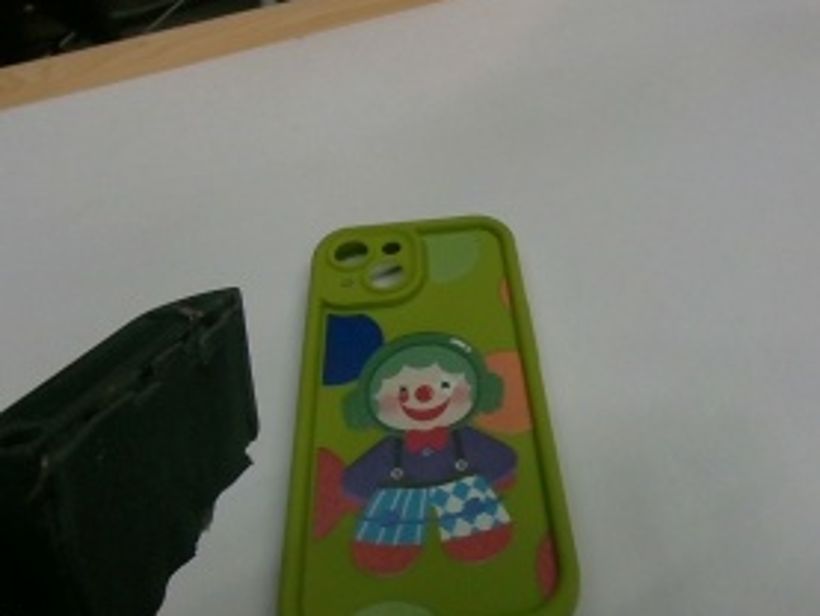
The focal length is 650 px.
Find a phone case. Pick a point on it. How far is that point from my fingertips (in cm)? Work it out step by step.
Where the fingertips would meet: pixel (564, 336), depth: about 11.4 cm
Phone case: pixel (427, 552), depth: about 16.7 cm
Forward = object depth - fingertip depth = 16.7 - 11.4 = 5.3 cm
Right of the fingertips: about -3.1 cm
Down from the fingertips: about 6.0 cm
Total distance = sqrt(forward^2 + right^2 + down^2) = sqrt(5.3^2 + (-3.1)^2 + 6.0^2) = 8.6 cm
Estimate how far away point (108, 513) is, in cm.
6.4
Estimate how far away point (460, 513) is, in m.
0.174
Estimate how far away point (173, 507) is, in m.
0.073
